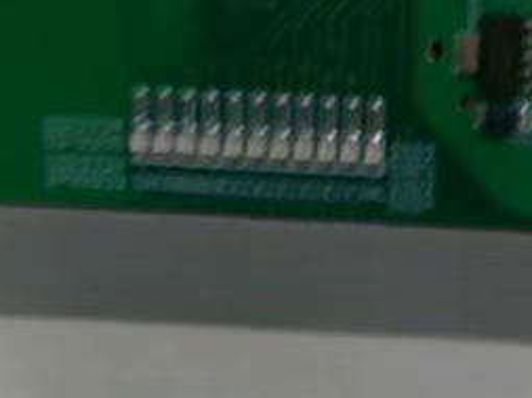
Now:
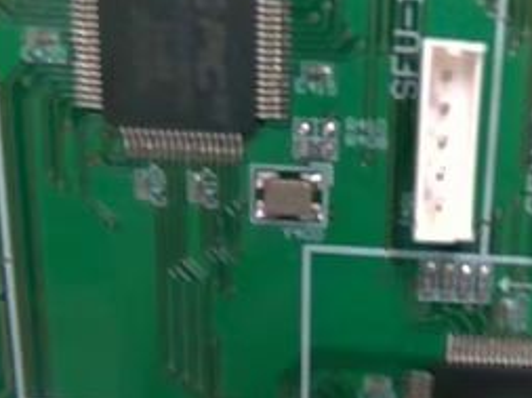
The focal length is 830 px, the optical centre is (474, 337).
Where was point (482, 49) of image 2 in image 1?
out of view
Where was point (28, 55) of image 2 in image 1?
out of view
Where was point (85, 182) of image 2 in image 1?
out of view
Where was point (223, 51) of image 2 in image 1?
out of view
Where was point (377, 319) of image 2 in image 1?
out of view
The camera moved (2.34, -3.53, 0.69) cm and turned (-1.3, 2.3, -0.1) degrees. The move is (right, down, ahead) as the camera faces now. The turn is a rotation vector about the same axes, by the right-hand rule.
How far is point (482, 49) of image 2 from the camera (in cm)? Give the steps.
Same point in image 1: out of view, so can't triangulate
Estimated depth ≈ 5.2 cm
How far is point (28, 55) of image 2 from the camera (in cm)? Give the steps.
Same point in image 1: out of view, so can't triangulate
Estimated depth ≈ 5.2 cm
